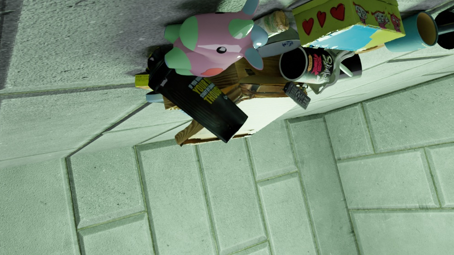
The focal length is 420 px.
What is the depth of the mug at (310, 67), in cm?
95.3
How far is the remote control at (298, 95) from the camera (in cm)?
97.4
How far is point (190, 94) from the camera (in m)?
0.78
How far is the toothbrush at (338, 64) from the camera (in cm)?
115.1
